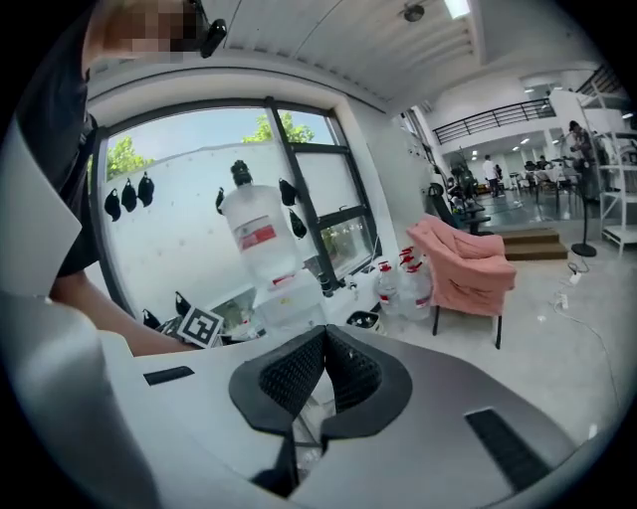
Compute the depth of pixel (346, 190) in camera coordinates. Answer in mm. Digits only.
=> 1734
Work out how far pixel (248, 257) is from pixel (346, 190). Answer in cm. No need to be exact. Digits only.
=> 149
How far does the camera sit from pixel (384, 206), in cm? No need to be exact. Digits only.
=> 171
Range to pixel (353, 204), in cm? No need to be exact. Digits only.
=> 179
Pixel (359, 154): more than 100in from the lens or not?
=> No
